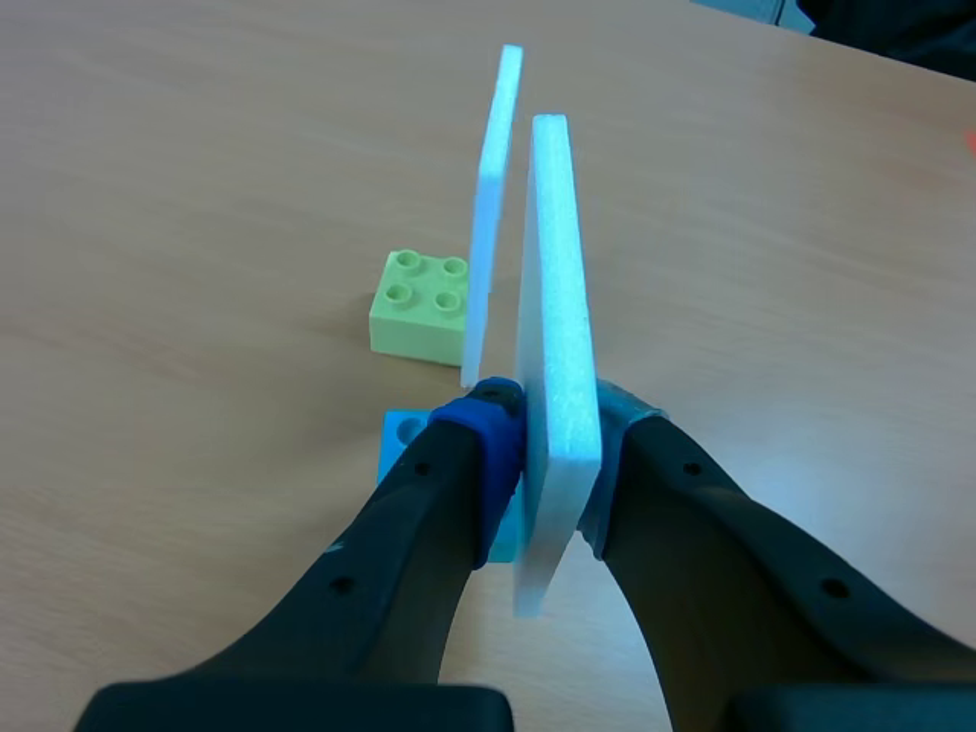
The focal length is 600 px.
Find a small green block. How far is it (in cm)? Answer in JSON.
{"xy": [418, 308], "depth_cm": 18.9}
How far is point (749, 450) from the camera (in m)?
0.203
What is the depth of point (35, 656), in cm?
13.8
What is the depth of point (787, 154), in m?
0.313
